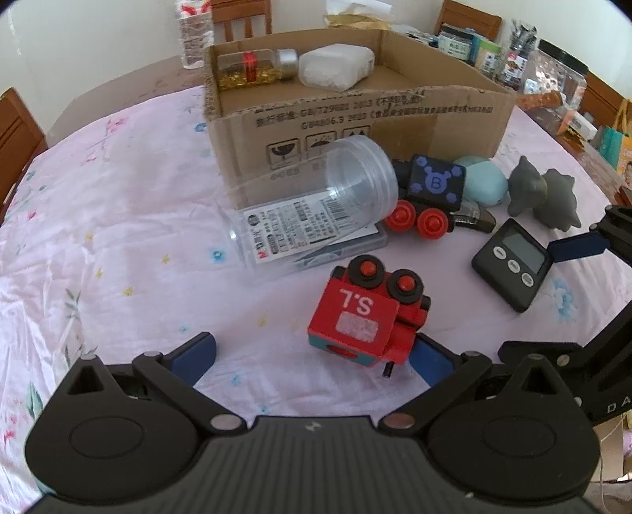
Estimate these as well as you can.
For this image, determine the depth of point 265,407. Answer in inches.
5.2 inches
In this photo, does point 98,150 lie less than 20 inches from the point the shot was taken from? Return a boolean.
True
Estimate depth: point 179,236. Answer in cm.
18.8 centimeters
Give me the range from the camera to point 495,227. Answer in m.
0.197 meters
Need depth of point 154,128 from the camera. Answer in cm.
27.5 centimeters
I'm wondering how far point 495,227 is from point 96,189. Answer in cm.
35.1 centimeters
